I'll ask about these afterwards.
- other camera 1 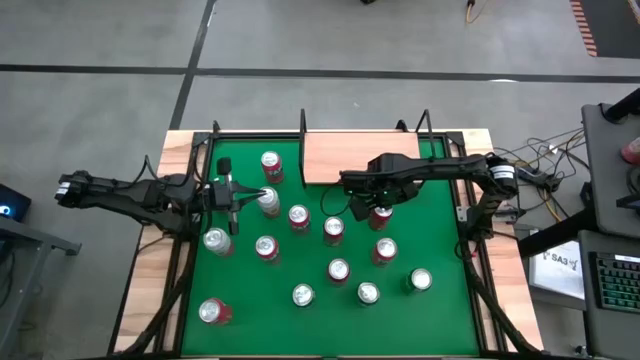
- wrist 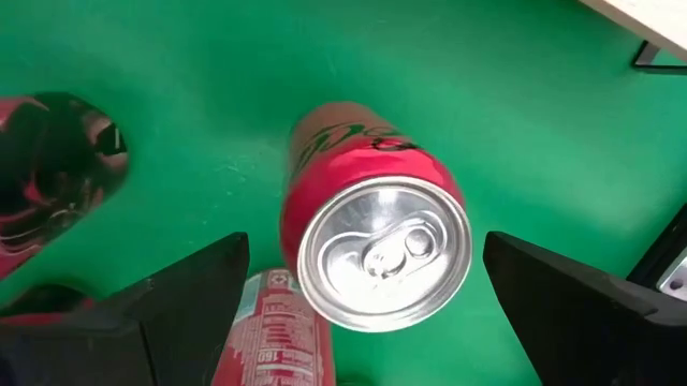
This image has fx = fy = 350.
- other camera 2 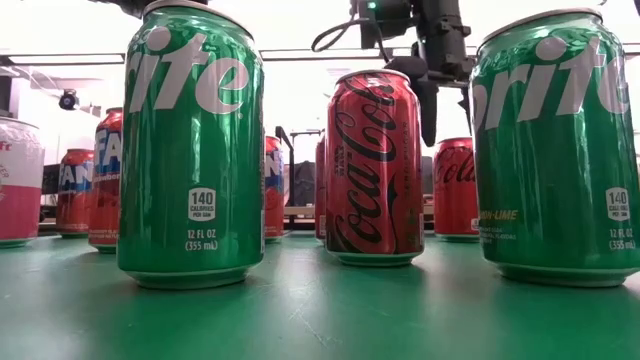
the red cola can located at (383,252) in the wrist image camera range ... 10.4 cm.
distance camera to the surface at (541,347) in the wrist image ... 8.3 cm.
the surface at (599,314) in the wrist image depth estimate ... 6.6 cm.
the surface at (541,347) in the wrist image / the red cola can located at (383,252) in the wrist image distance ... 4.6 cm.
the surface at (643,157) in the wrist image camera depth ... 24.4 cm.
